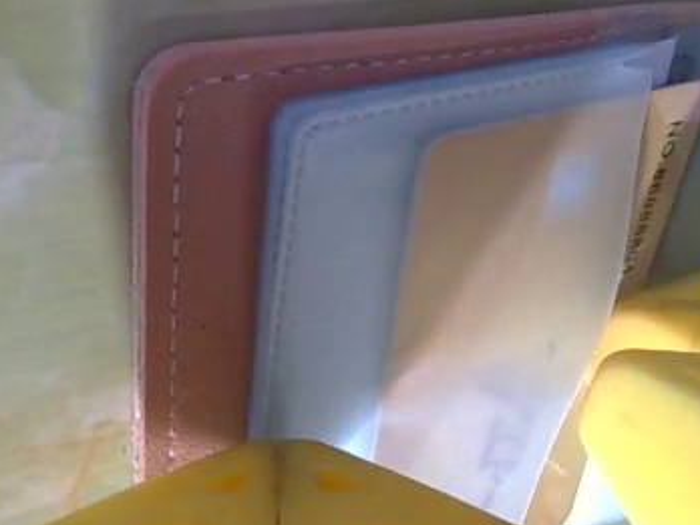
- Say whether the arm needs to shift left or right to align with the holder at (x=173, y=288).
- Left
